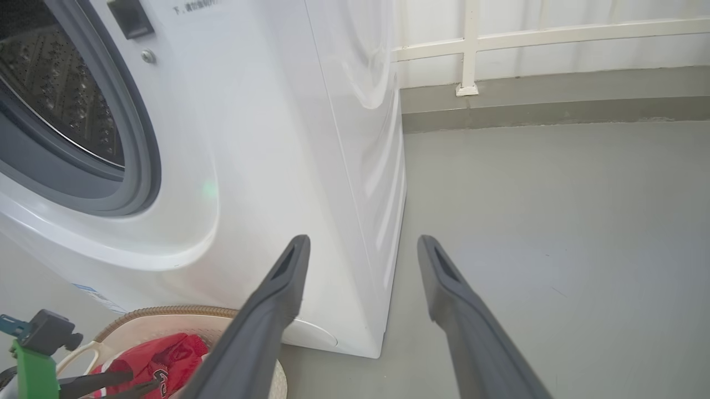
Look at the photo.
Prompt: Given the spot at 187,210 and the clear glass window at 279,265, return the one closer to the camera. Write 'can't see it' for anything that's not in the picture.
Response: can't see it

